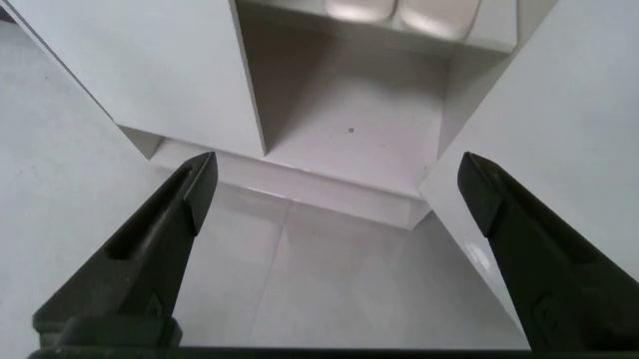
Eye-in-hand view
* **the spot at (177, 232) depth value:** 9.6 cm.
* **camera-to-spot at (79, 48) distance:** 37.6 cm.
* **point-to-point distance the spot at (553, 109)–the spot at (409, 49):** 37.6 cm.
* **depth offset the spot at (409, 49) relative to the spot at (162, 225):** 48.5 cm.
* **deeper of the spot at (553, 109) and the spot at (55, 121):** The spot at (55, 121).
* **real distance the spot at (545, 77) to the spot at (162, 225):** 27.6 cm.
* **range the spot at (177, 232) to the spot at (79, 48):** 40.1 cm.
